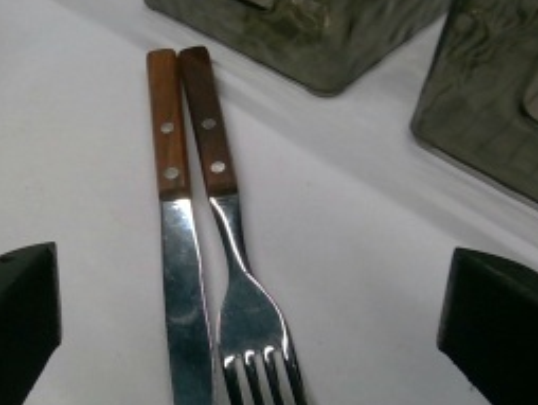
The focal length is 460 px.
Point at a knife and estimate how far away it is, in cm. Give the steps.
Location: (189, 338)
Edge pixels: (165, 268), (201, 265)
Apparent size = sqrt((201 - 165)^2 + (268 - 265)^2) = 36 px
Physical size: about 1.3 cm
Depth = focal length * physical size / apparent size = 460 * 1.3 / 36 = 16.6 cm
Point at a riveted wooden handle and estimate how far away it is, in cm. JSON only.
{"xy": [198, 79], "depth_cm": 22.1}
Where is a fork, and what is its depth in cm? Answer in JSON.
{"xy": [255, 342], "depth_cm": 15.1}
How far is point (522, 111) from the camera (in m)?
0.152
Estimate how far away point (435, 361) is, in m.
0.141
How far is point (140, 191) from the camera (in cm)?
19.8
